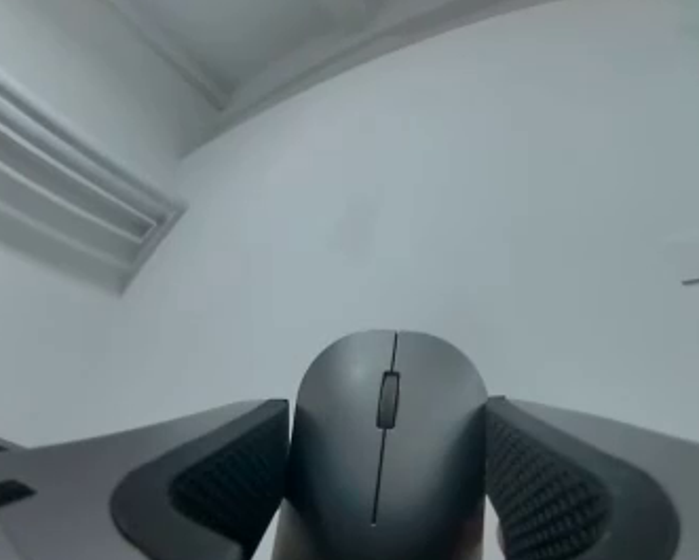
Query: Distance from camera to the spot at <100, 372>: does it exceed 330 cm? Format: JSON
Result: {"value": false}
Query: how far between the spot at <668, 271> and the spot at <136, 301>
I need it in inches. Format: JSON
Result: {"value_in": 78.3}
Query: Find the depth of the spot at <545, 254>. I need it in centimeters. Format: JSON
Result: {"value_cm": 57.1}
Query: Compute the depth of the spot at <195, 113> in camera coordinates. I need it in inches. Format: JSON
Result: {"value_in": 77.2}
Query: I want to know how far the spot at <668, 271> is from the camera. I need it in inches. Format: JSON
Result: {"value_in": 16.8}
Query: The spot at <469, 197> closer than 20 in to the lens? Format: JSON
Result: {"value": false}
